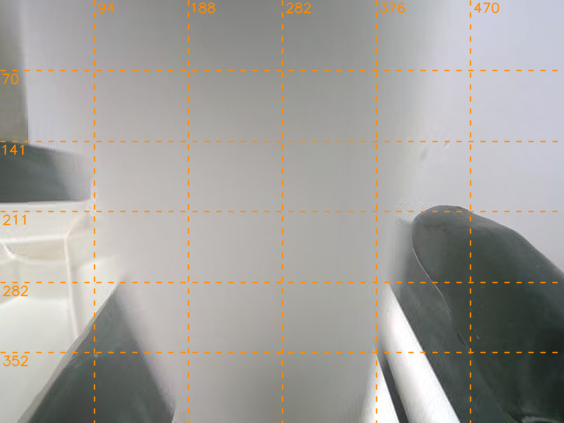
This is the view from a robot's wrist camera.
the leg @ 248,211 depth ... 6.7 centimeters
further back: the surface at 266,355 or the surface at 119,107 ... the surface at 119,107
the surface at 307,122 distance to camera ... 9.2 centimeters
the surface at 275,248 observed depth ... 6.4 centimeters
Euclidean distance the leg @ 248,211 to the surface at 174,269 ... 1.8 centimeters
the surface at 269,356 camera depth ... 9.1 centimeters
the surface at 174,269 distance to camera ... 6.7 centimeters
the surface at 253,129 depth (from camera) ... 8.2 centimeters
